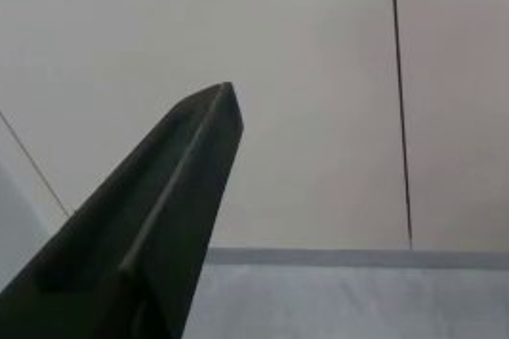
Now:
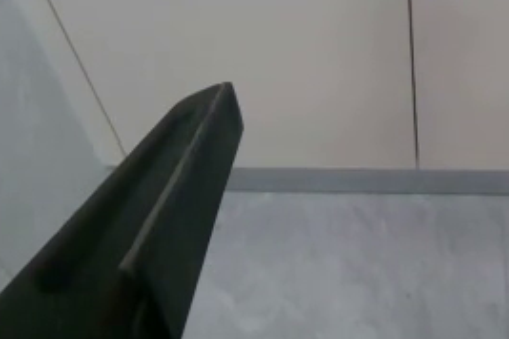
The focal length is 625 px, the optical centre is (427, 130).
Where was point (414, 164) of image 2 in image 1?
[407, 245]
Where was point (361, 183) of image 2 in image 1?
[349, 256]
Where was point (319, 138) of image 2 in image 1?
[299, 219]
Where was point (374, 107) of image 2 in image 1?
[361, 189]
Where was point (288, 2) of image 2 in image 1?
[257, 80]
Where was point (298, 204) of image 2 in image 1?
[279, 280]
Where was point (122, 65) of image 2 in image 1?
[68, 146]
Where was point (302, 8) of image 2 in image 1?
[273, 87]
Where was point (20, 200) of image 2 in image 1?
out of view
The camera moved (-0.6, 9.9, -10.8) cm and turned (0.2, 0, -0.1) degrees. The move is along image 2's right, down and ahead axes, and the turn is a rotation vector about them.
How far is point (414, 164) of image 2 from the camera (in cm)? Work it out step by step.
In image 1: (407, 245)
Lens distortion: small
With the camera's turn undone = (407, 245) rotated by (-0.2, 0, 0.1) degrees = (407, 247)
Shift in y = 247 - 164 = 83 px
Pixels from centre = 247 - 130 = 117 px
Depth = (focal length * move down - pixels from centre * move ahead) / shift = (625 * 9.9 - 117 * (-10.8)) / 83 = (6187.5 - (-1263.6)) / 83 = 7451.1 / 83 = 89.8 cm
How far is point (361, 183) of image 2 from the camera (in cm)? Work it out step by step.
In image 1: (349, 256)
Lens distortion: small
With the camera's turn undone = (349, 256) rotated by (-0.2, 0, 0.1) degrees = (349, 258)
Shift in y = 258 - 183 = 75 px
Pixels from centre = 258 - 130 = 128 px
Depth = (focal length * move down - pixels from centre * move ahead) / shift = (625 * 9.9 - 128 * (-10.8)) / 75 = (6187.5 - (-1382.4)) / 75 = 7569.9 / 75 = 100.9 cm
